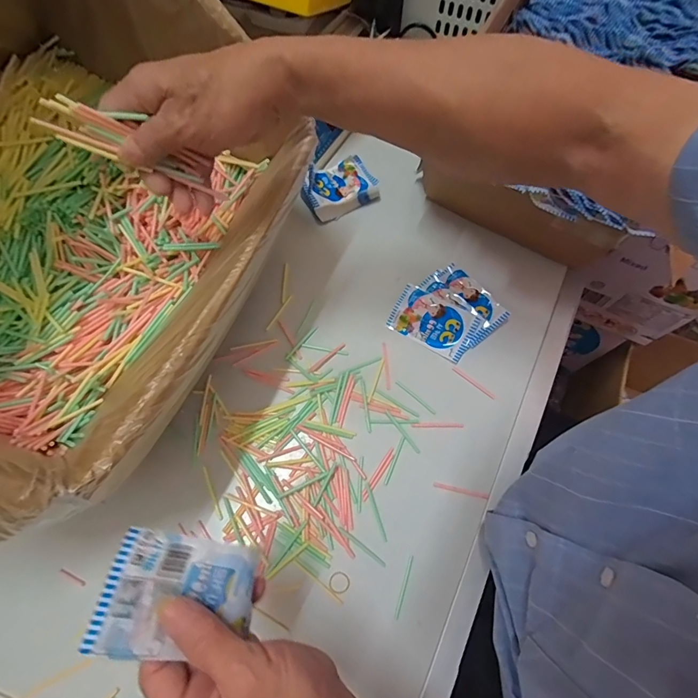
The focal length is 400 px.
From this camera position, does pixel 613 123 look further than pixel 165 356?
No

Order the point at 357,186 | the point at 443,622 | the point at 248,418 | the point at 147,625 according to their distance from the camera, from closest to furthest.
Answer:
1. the point at 147,625
2. the point at 443,622
3. the point at 248,418
4. the point at 357,186

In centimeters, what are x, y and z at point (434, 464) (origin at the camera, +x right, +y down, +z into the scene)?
(9.8, 13.3, 45.6)

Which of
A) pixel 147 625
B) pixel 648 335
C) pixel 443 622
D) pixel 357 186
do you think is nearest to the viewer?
pixel 147 625

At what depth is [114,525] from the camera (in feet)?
1.49

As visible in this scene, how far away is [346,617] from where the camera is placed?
0.40m

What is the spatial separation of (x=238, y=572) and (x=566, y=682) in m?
0.21

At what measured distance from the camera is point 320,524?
428 mm

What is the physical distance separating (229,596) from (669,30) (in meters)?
0.81

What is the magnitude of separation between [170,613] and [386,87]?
35.0 cm

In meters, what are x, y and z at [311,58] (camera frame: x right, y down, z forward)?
(-0.024, -0.185, 0.253)

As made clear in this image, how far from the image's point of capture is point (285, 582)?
16.04 inches

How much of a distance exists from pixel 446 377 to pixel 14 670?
1.877 feet

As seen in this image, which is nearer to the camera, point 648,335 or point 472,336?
point 472,336

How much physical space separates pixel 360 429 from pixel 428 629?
0.21 metres

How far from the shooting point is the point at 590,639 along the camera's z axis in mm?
230

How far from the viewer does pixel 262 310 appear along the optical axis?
0.52m

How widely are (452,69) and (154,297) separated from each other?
335mm

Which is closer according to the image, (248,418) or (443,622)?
(443,622)

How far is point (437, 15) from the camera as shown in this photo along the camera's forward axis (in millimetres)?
655

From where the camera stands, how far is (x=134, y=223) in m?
0.42

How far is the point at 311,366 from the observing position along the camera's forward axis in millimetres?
490

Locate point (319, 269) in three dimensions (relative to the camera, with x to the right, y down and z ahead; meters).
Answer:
(-0.041, -0.114, 0.565)
